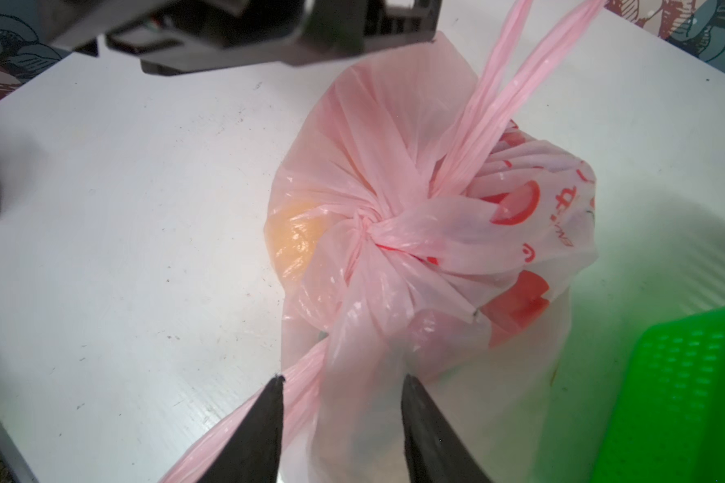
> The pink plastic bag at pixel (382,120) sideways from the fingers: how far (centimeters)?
The left/right gap between the gripper fingers and the pink plastic bag at pixel (382,120) measures 2.3 centimeters to the right.
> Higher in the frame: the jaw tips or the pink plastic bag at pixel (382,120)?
In the frame, the pink plastic bag at pixel (382,120) appears higher than the jaw tips.
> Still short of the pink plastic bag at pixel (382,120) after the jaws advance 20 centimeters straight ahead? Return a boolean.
False
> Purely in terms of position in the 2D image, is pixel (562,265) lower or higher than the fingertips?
Pixel (562,265) is higher in the 2D image.
